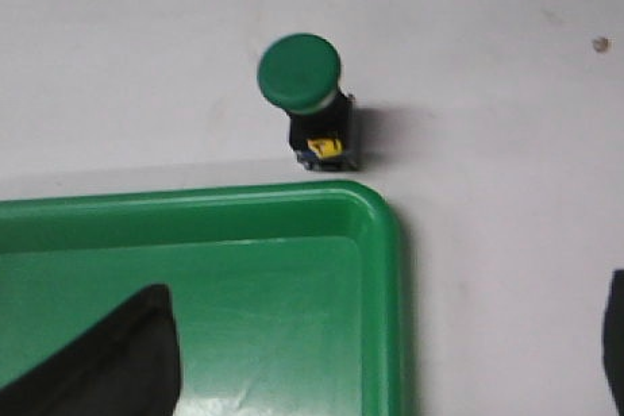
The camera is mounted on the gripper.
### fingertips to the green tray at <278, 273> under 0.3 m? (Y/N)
Y

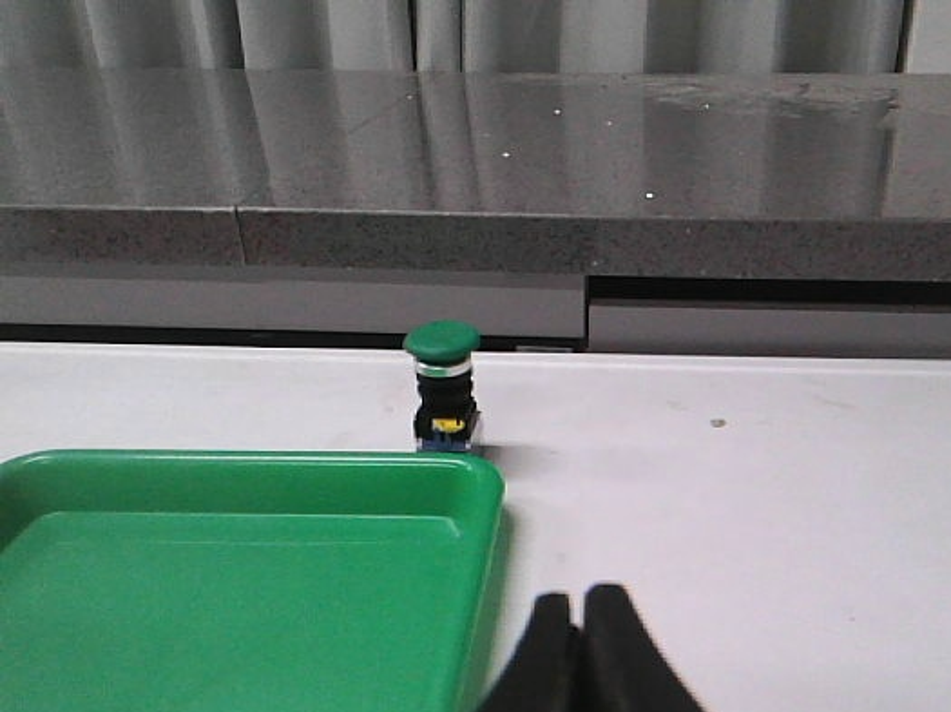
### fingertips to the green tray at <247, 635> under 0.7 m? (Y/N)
Y

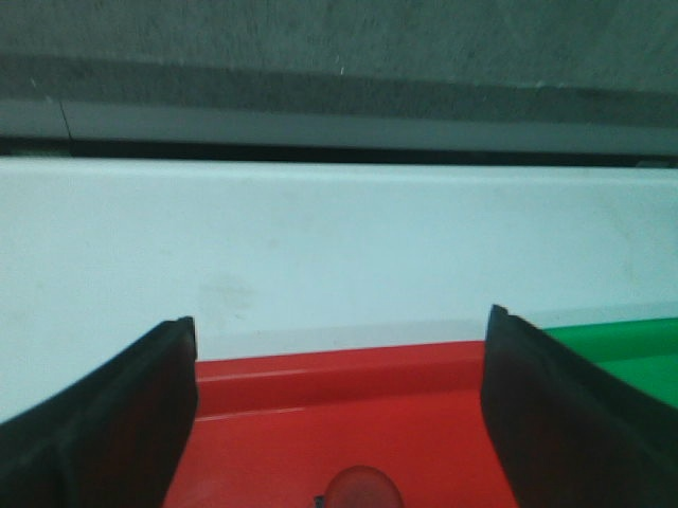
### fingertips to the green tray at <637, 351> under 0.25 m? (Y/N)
N

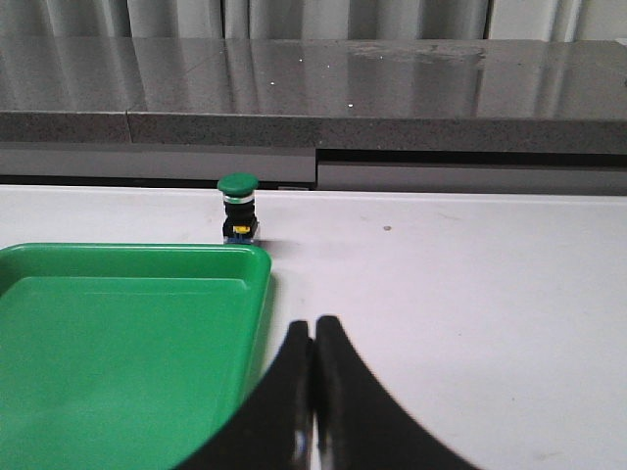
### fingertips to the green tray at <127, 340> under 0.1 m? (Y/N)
N

